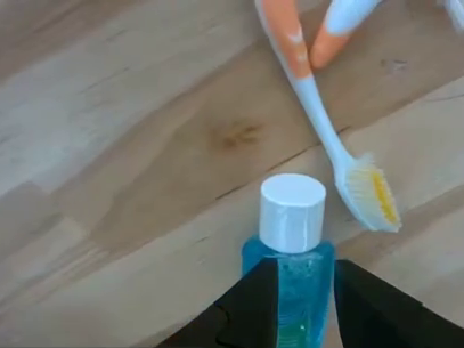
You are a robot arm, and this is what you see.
Prompt: What planar nudge makes the fingers point straight at the blue tube seen at (x=291, y=274)? Give it in millimetres. Return JSON. Positive means right and down.
Response: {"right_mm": -4, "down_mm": 7}

Prompt: how much further forward from the fingertips to the blue tube seen at (x=291, y=274)
Give it in millimetres. Return JSON.
Response: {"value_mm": 11}

